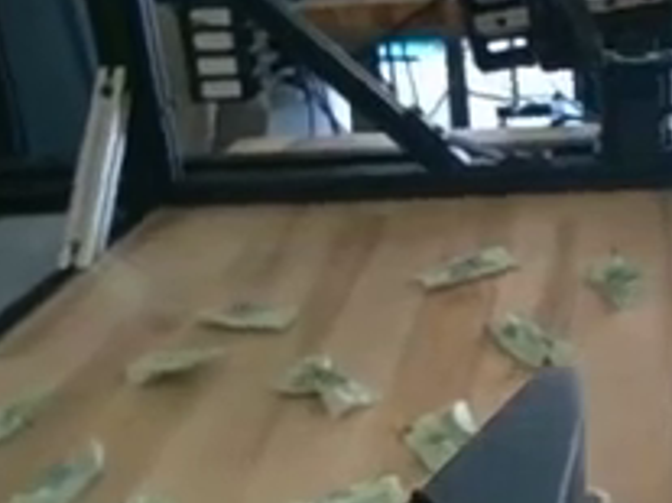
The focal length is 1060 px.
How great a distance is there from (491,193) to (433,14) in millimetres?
1156

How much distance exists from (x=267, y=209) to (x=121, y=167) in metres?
0.108

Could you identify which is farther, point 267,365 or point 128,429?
point 267,365

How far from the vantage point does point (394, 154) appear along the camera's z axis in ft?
2.689

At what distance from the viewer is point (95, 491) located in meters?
0.464

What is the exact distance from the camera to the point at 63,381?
56.8cm

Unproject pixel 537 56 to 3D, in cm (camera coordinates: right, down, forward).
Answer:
(10.9, -10.6, 56.6)

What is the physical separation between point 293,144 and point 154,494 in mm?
479

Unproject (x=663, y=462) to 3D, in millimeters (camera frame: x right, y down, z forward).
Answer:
(132, 86, 414)

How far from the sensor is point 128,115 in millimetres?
804

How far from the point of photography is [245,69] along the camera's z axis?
6.326 feet

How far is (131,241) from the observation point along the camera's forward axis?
2.515 feet

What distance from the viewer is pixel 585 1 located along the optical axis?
1.813 ft

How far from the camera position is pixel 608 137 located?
0.736 meters

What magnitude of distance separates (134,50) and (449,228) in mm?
262

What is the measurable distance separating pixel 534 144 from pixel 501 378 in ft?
1.118

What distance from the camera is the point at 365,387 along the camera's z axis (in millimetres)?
514

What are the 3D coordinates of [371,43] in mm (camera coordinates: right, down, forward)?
(67, -352, 1822)

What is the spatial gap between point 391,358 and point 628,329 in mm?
122
